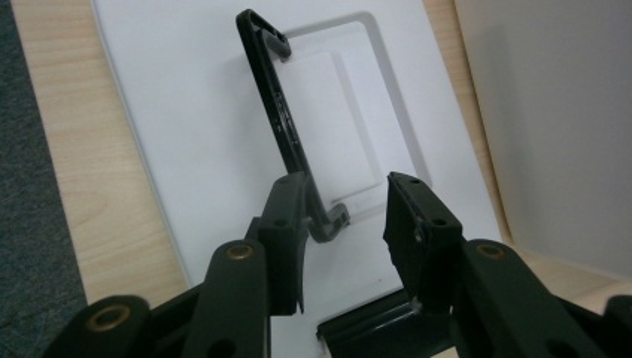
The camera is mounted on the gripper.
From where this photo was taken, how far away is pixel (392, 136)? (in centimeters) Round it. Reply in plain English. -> Measured from the camera, pixel (392, 136) is 19 centimeters away.
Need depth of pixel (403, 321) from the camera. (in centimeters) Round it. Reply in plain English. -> From the lens, pixel (403, 321) is about 17 centimeters away.
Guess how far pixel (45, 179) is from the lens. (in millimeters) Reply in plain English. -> Pixel (45, 179) has a depth from the camera of 754 millimeters.
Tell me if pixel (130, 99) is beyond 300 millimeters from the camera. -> Nope
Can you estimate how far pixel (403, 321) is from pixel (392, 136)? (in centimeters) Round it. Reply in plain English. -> From pixel (392, 136) to pixel (403, 321) it is 10 centimeters.
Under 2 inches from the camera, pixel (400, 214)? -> Nope
